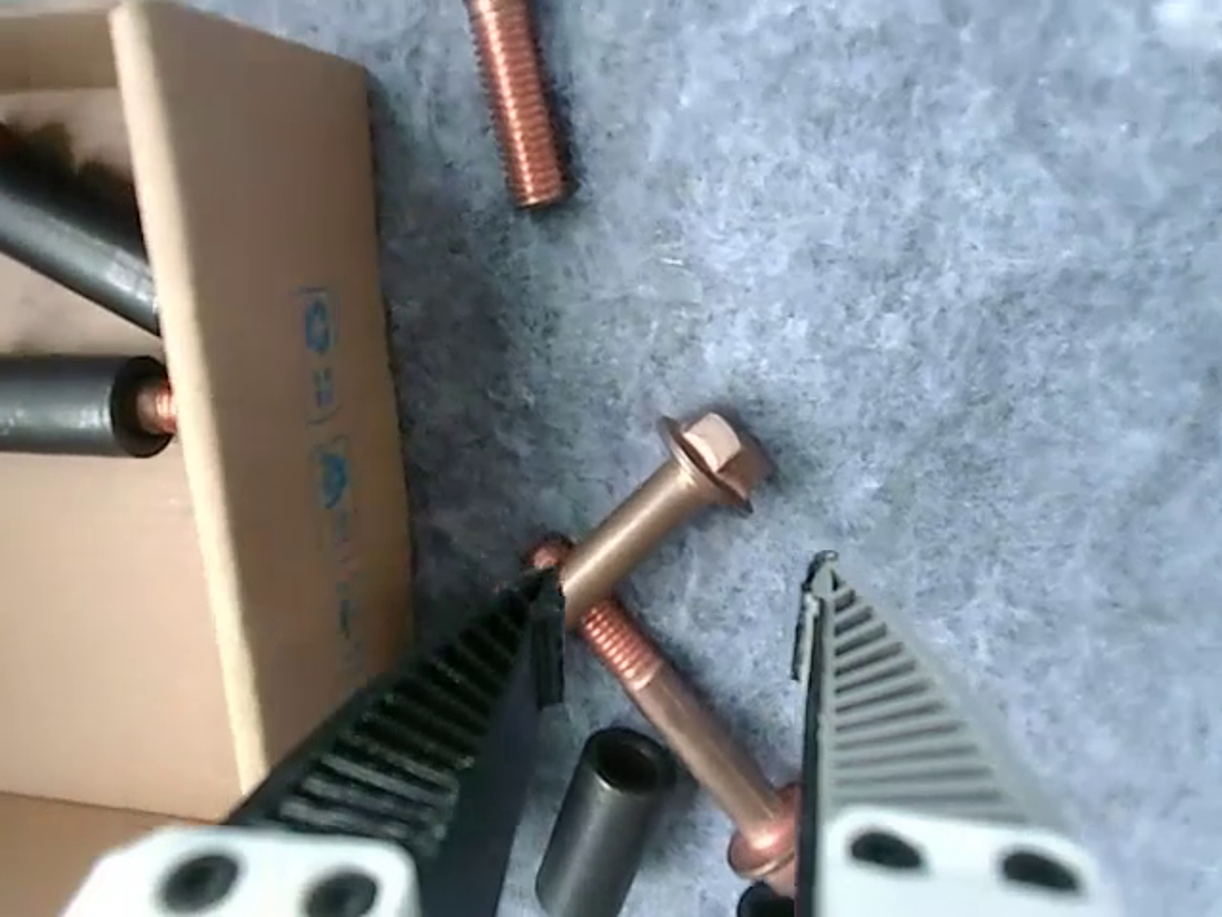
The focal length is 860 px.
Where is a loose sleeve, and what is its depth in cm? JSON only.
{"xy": [608, 820], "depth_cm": 15.3}
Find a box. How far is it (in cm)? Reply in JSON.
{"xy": [251, 440], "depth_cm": 11.0}
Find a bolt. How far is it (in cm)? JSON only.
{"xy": [518, 115], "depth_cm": 12.7}
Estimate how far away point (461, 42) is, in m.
0.133
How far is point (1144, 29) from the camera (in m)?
0.115
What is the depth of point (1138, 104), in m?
0.118
